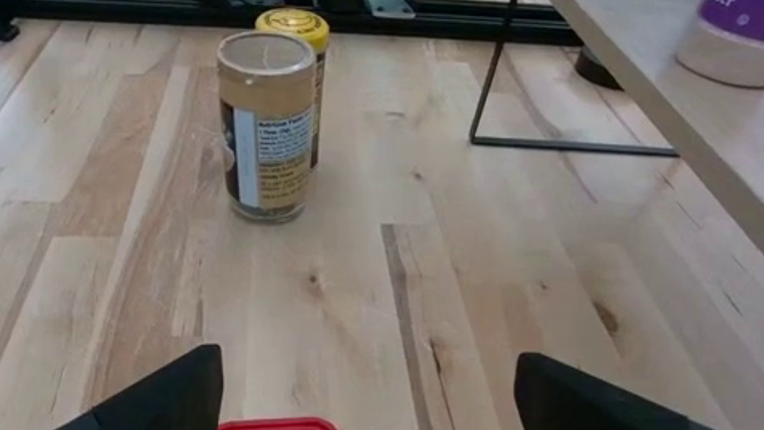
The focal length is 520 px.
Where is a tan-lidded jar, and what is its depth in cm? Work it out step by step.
Position in the image: (265, 60)
Opposite edges: (265, 32), (265, 220)
Apparent span = 220 - 32 = 188 px
True span ≈ 11.7 cm
Distance from the camera = focal length × true span / apparent span = 520 × 11.7 / 188 = 32.4 cm
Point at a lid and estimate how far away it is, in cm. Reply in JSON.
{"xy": [291, 21], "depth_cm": 33.8}
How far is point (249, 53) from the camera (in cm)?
30.2
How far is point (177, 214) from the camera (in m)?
0.37
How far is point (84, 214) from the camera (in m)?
0.36
